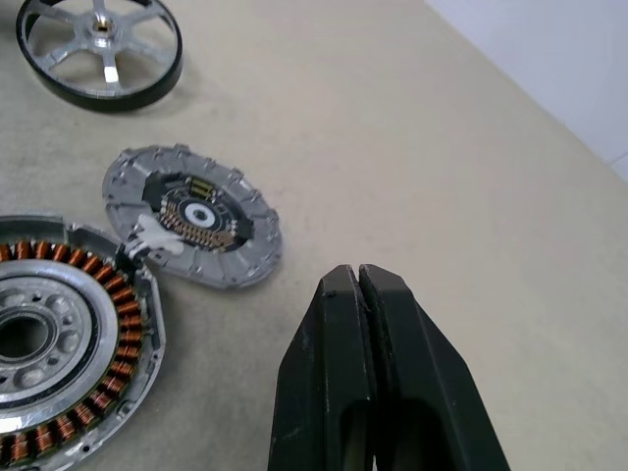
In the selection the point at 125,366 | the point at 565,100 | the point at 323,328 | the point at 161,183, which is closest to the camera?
the point at 323,328

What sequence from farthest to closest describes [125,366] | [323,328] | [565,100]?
[565,100] → [125,366] → [323,328]

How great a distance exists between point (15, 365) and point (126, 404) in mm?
37

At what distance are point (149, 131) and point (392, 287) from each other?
20.4cm

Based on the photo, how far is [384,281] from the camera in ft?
0.263

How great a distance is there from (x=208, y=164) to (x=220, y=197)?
0.075 ft

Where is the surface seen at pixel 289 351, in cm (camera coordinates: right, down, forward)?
(-0.3, 2.1, 7.0)

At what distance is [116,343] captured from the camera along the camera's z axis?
0.466ft

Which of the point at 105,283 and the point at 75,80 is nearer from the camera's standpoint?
the point at 105,283

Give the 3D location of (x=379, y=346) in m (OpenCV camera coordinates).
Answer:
(0.012, 0.019, 0.066)

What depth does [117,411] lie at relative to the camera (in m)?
0.133

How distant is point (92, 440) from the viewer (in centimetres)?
12.7

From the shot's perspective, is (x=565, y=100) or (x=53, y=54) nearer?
(x=53, y=54)

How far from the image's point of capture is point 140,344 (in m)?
0.148

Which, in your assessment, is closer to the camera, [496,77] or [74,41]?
[74,41]

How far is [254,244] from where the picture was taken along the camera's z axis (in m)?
0.199

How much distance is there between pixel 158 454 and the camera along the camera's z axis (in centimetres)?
14.9

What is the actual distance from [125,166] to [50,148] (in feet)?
0.165

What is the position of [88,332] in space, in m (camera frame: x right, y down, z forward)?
(-0.079, 0.035, 0.138)

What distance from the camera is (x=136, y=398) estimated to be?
0.137 m

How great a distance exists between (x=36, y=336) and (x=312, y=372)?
0.123 metres

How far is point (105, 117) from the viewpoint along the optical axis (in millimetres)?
223

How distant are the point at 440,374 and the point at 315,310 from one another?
0.026 meters
